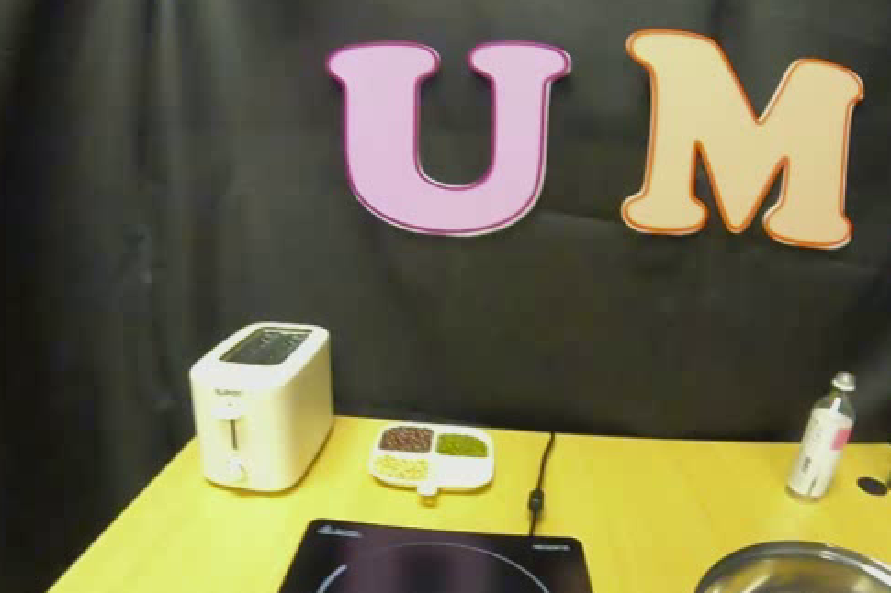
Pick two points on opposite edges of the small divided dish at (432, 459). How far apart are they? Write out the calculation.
Real size ≈ 15.8 cm
Edges: (370, 459), (493, 459)
Apparent size = 493 - 370 = 123 px
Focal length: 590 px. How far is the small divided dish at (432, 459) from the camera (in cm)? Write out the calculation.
Depth = focal length · real size / apparent size = 590 · 15.8 / 123 = 75.8 cm
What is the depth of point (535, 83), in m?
0.65
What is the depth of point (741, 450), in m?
0.76
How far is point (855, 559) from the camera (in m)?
0.39
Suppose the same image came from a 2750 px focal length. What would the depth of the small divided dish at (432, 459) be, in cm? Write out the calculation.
Depth = focal length · real size / apparent size = 2750 · 15.8 / 123 = 353.3 cm
